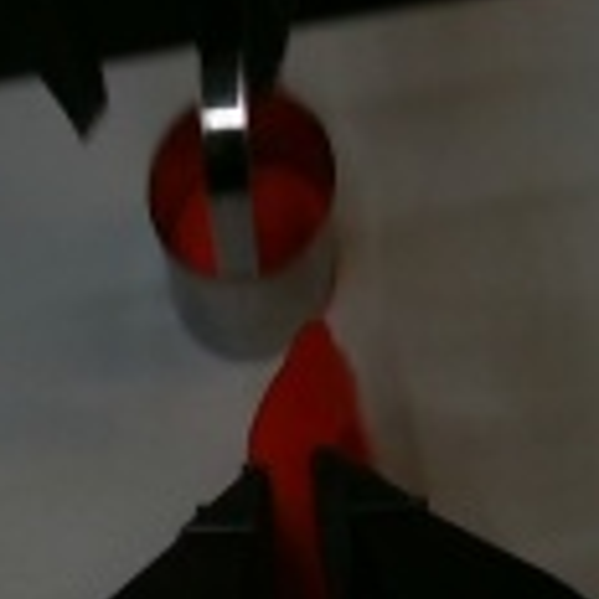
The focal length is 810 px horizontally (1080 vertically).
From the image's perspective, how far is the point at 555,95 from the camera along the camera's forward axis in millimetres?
264

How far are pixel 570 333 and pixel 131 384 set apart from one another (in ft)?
0.42

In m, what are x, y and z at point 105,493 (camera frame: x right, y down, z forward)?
(-0.054, 0.041, 0.223)

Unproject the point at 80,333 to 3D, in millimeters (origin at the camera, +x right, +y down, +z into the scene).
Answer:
(-67, 8, 243)

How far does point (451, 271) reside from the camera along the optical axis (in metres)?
0.24

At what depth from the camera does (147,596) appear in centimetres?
9.4

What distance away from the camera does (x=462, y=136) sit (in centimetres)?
26.1

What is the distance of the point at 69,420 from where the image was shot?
0.23 m

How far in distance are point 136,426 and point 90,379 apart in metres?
0.02

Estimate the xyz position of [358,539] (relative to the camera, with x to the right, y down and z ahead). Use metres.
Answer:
(0.008, 0.025, 0.109)

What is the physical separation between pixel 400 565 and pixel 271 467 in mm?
41

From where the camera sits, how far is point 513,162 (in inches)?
10.09

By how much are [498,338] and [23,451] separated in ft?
0.46

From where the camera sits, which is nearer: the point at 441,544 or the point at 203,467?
the point at 441,544

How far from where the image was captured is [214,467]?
0.22 meters

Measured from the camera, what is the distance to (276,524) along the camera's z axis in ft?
0.43

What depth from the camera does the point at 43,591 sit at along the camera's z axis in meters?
0.21

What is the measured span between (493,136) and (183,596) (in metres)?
0.19
